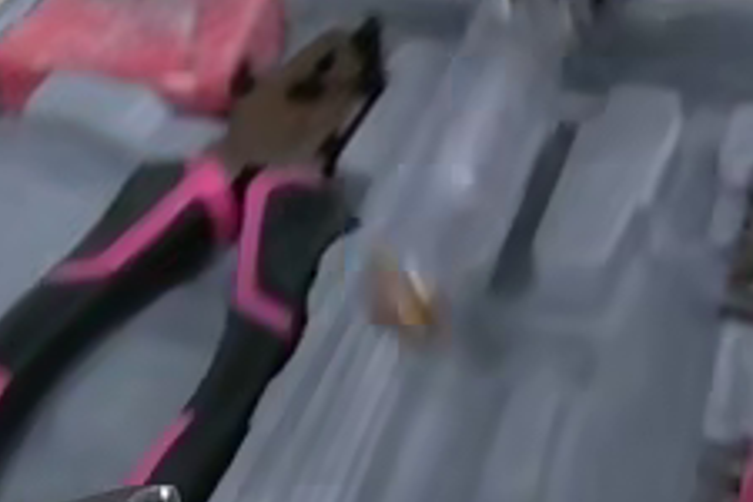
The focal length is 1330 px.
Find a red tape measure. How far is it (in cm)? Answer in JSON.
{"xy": [138, 15], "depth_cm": 31.1}
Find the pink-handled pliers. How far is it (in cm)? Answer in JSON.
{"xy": [272, 256], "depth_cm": 25.4}
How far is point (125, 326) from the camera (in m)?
0.248
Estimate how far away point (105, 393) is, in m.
0.236
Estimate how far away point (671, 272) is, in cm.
25.4
